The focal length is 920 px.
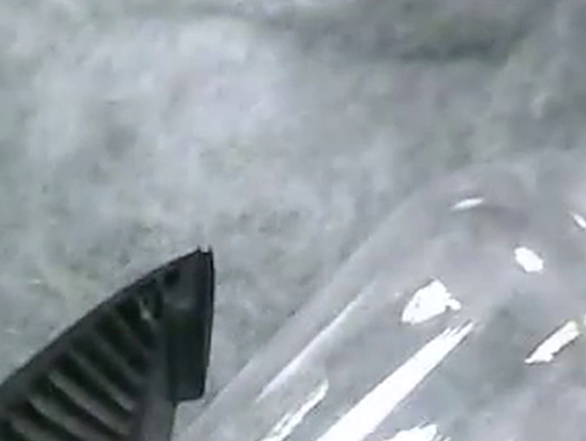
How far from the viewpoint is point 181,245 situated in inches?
6.48

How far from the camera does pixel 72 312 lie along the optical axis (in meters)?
0.174

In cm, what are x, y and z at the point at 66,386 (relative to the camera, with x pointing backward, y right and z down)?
(-10.5, -2.5, 1.8)

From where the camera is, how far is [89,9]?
0.153m

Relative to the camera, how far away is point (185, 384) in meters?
0.121

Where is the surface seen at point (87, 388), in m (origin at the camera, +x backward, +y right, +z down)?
(-0.105, -0.023, 0.018)

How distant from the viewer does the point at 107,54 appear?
15.6cm

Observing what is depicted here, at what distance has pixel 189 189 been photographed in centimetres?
16.1

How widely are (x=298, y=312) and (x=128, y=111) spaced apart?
1.80 inches

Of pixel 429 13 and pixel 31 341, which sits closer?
pixel 429 13

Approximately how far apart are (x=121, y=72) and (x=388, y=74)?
0.046m

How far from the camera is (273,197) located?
6.19 inches

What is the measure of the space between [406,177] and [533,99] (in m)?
0.024

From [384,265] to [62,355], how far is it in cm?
6.3

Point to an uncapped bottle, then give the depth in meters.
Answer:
(459, 341), 0.157 meters

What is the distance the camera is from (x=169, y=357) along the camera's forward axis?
0.380ft

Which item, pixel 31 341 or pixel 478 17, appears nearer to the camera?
pixel 478 17
